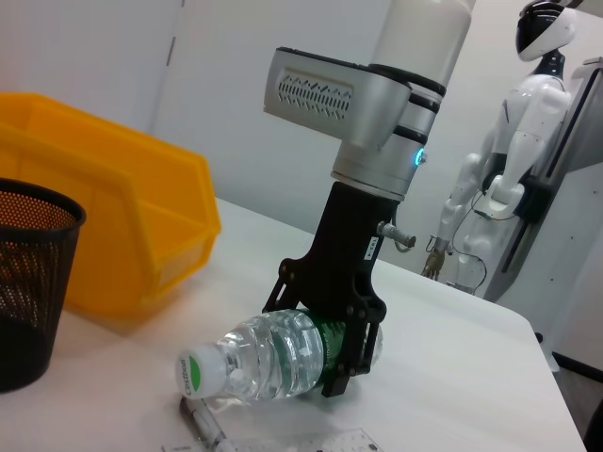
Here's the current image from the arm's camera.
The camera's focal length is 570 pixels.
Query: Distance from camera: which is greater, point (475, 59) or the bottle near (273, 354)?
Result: Point (475, 59).
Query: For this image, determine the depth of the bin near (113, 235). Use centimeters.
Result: Approx. 41.8 cm.
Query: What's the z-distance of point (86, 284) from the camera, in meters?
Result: Approx. 0.435 m.
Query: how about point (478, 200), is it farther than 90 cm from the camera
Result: Yes.
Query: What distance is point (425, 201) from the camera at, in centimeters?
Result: Approx. 281.4 cm.
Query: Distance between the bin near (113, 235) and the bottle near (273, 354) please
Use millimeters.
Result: Approx. 149 mm.
